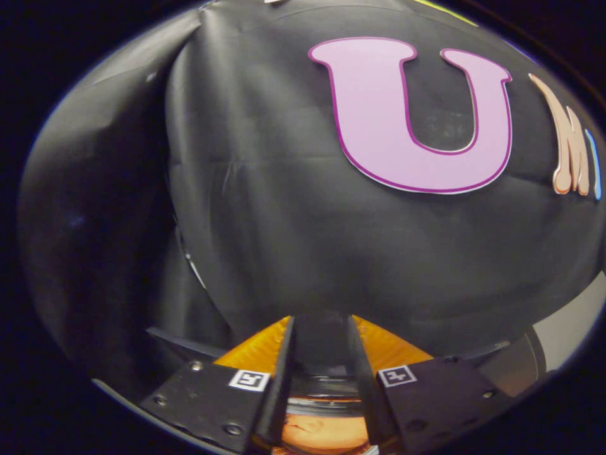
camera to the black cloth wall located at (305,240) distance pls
32.7 centimetres

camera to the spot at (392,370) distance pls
5.6 centimetres

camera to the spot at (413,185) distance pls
25.6 centimetres

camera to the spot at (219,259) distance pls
30.8 centimetres

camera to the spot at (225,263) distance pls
31.3 centimetres

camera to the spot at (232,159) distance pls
27.6 centimetres

